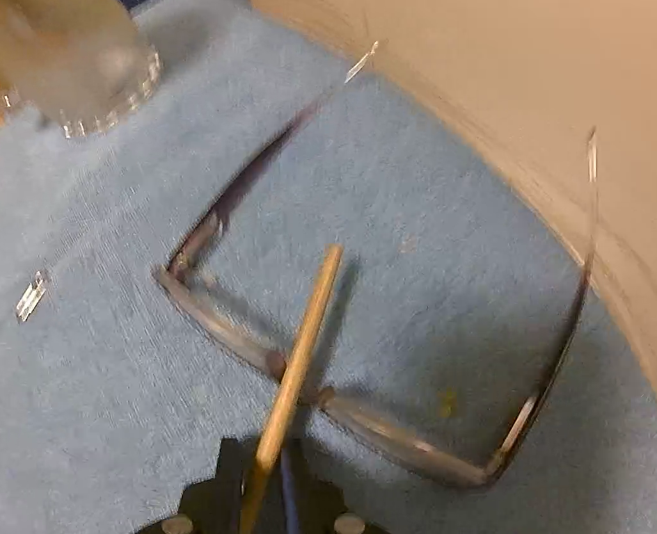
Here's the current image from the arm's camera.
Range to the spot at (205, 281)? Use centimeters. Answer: 14.1cm
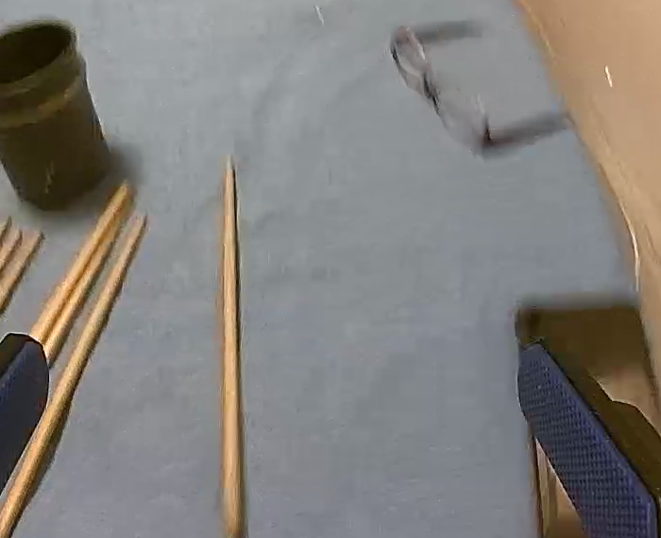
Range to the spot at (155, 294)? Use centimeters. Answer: 31.4cm
